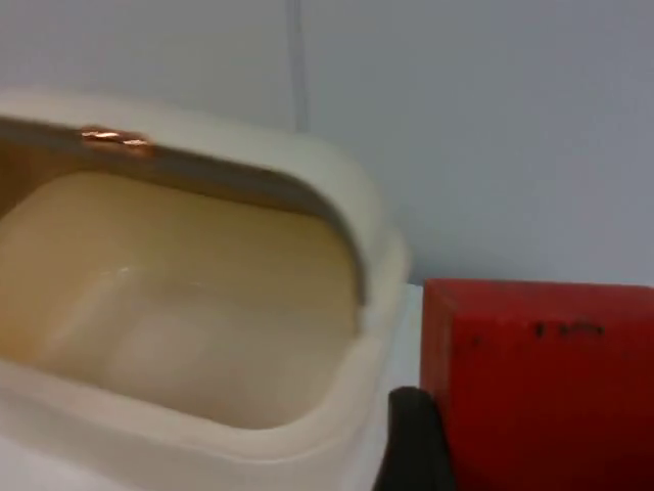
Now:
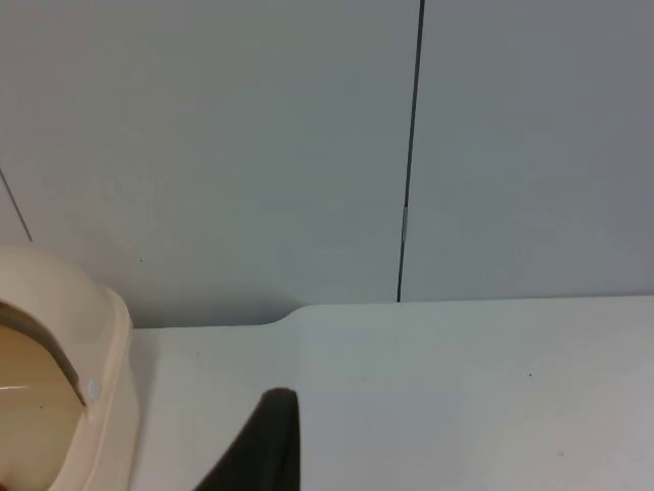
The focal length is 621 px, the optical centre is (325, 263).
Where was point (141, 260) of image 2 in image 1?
[418, 205]
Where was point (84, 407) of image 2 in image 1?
[359, 335]
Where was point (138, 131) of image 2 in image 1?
[481, 57]
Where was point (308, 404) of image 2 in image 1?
hidden
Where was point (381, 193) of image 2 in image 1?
out of view
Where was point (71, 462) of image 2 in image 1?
[338, 389]
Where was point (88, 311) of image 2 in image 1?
[388, 235]
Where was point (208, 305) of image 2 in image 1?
[467, 274]
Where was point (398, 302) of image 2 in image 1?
out of view
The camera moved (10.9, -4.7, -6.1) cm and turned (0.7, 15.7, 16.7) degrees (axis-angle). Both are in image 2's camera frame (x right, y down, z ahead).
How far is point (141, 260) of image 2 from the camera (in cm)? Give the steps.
Same point in image 1: (418, 205)
Lens distortion: small
Without the rotation = (418, 205) rotated by (-0.7, -15.7, -16.7) degrees = (230, 213)
Shift in x = 230 − 141 = 89 px
Pixels from centre = 230 − 325 = -95 px
Depth = (focal length × move right − pixels from centre × move ahead) / shift = (621 × 10.9 − (-95) × (-6.1)) / 89 = (6768.9 − 579.5) / 89 = 6189.4 / 89 = 69.5 cm
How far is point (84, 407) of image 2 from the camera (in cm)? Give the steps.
Same point in image 1: (359, 335)
Lens distortion: small
Without the rotation = (359, 335) rotated by (-0.7, -15.7, -16.7) degrees = (210, 356)
Shift in x = 210 − 84 = 126 px
Pixels from centre = 210 − 325 = -115 px
Depth = (focal length × move right − pixels from centre × move ahead) / shift = (621 × 10.9 − (-115) × (-6.1)) / 126 = (6768.9 − 701.5) / 126 = 6067.4 / 126 = 48.2 cm
